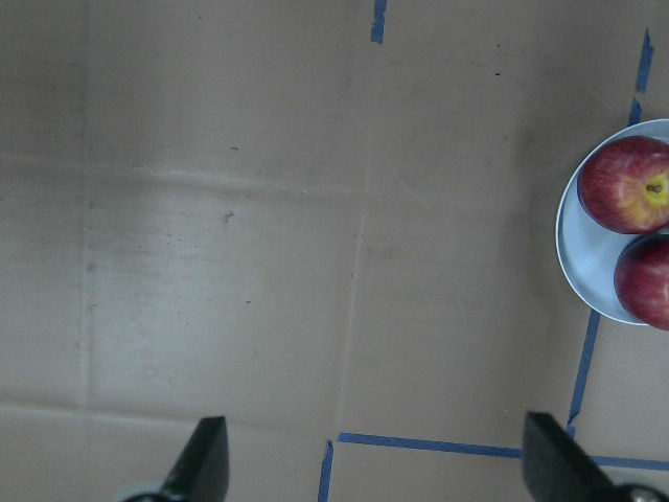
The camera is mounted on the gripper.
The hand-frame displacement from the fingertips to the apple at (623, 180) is twenty-one centimetres right, nine centimetres up and twenty-three centimetres forward.
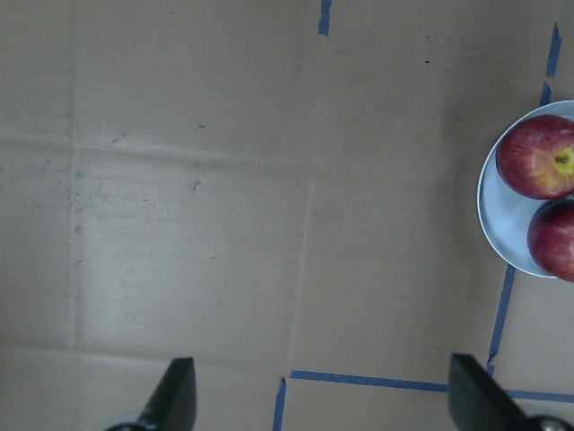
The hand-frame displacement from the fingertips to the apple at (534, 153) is twenty-one centimetres right, nine centimetres up and twenty-three centimetres forward.
